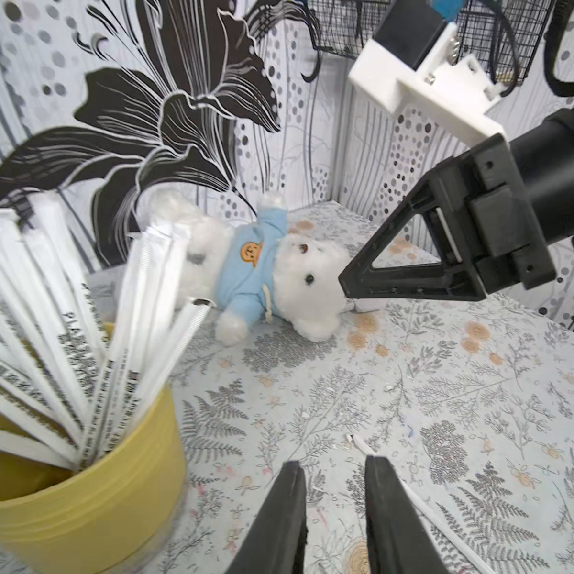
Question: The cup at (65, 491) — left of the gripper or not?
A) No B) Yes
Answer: B) Yes

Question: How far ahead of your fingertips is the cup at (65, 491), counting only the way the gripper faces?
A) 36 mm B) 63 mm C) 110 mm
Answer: A) 36 mm

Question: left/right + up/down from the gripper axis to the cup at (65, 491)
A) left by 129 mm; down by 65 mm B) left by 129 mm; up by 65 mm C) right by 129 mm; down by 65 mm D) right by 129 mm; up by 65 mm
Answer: A) left by 129 mm; down by 65 mm

